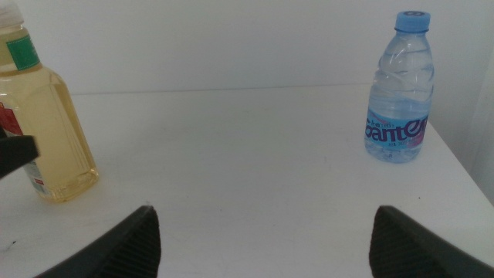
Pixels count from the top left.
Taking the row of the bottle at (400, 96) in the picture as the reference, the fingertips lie below it.
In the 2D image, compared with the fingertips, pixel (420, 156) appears higher.
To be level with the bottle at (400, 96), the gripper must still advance 0.261 meters.
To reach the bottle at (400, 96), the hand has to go right.
